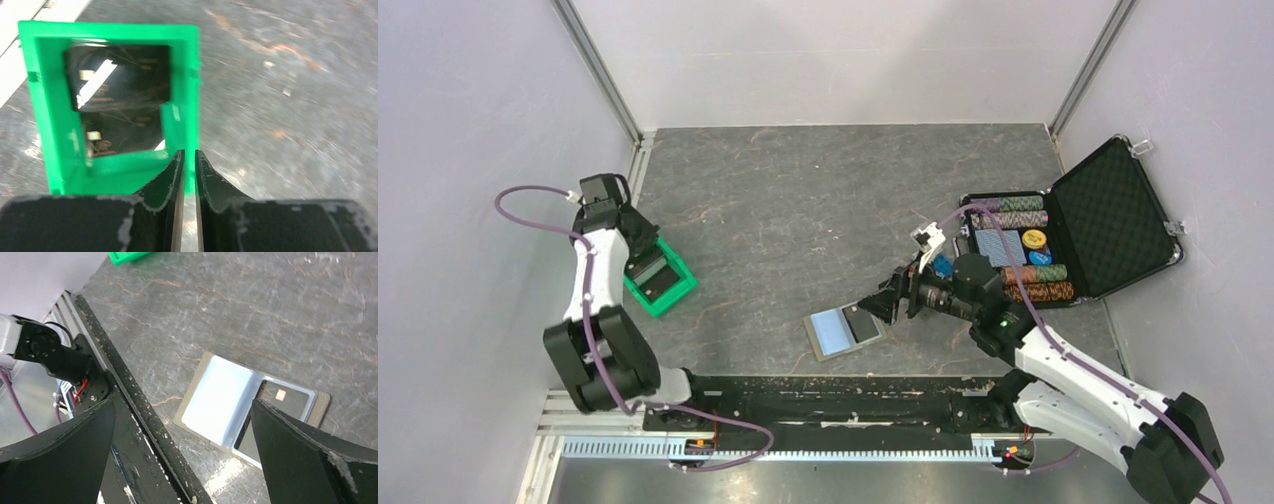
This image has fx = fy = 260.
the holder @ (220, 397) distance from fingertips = 170 mm.
